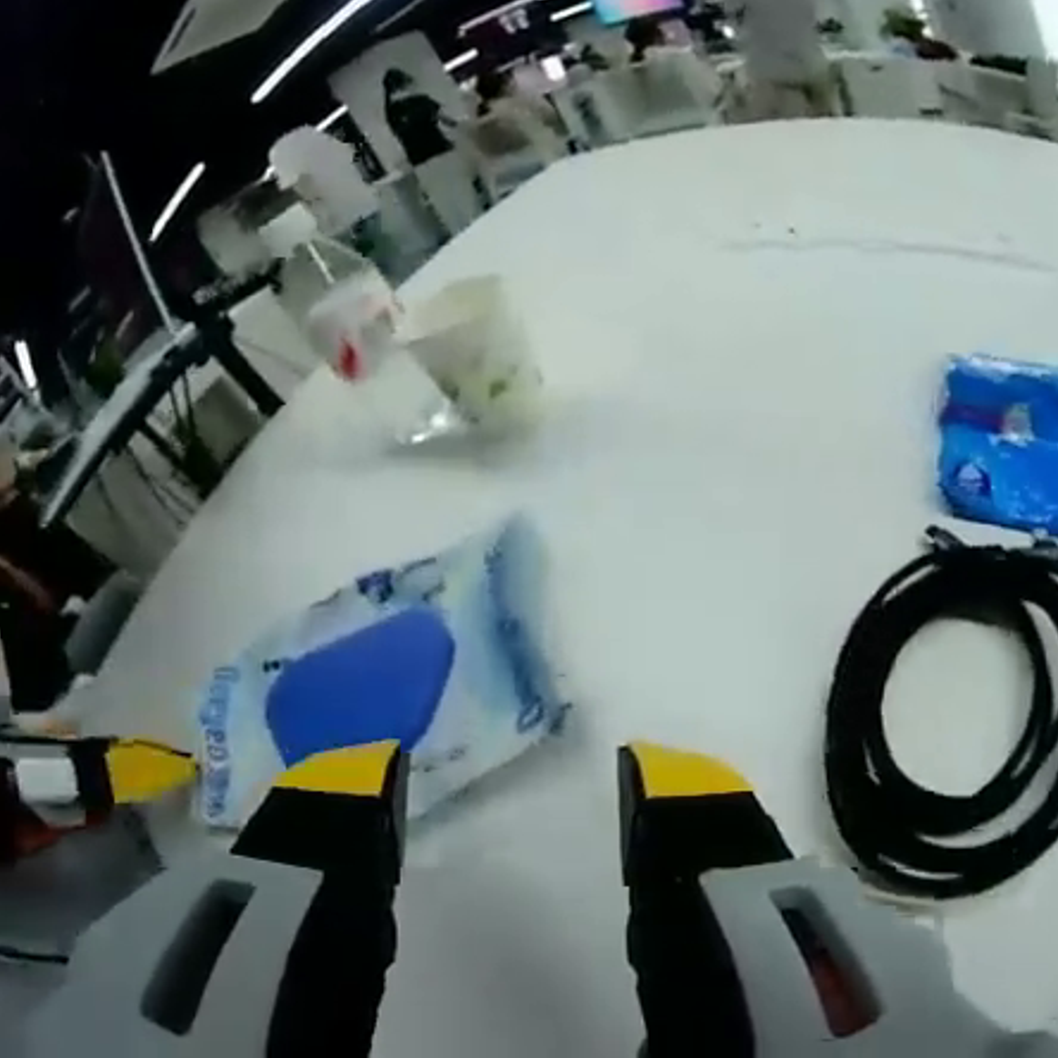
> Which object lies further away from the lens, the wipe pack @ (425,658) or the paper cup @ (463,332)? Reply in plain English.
In this photo, of the wipe pack @ (425,658) and the paper cup @ (463,332), the more distant one is the paper cup.
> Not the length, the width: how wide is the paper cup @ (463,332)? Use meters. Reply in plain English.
The paper cup @ (463,332) is roughly 0.054 m across.
